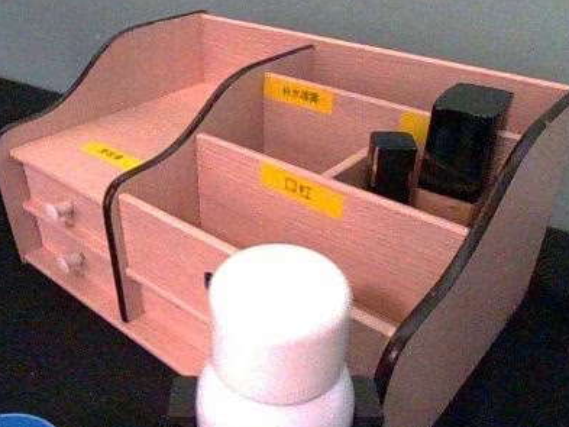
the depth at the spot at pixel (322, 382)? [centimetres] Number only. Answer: 12.9
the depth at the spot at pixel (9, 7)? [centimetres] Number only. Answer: 66.5
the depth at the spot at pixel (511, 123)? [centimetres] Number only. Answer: 31.8
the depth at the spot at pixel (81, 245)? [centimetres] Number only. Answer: 34.1
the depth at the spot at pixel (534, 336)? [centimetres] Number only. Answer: 33.3
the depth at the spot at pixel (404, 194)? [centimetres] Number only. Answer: 27.3
